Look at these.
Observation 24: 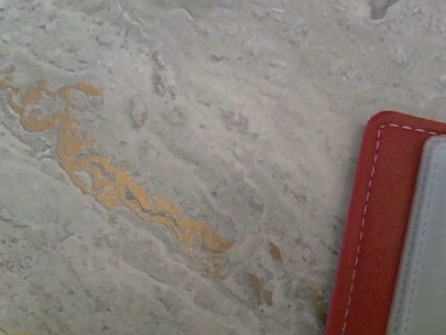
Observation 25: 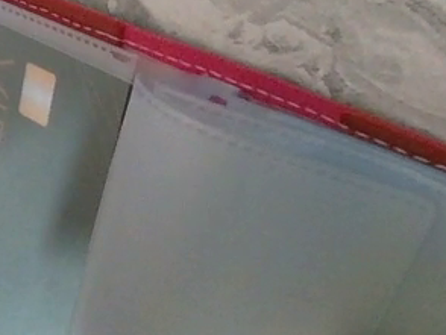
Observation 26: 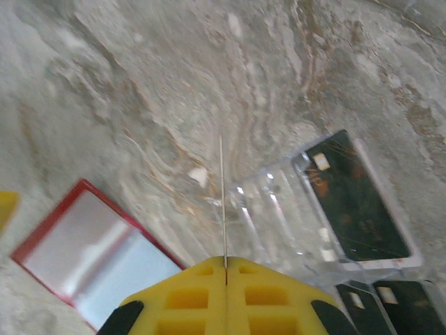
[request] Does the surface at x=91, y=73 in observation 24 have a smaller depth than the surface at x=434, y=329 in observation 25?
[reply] no
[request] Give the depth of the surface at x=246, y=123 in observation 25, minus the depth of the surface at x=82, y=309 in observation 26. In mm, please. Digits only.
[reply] -180
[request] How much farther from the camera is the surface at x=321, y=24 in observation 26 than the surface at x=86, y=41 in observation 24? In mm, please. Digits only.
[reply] 196
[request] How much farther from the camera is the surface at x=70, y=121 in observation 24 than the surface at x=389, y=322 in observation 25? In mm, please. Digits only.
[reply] 21
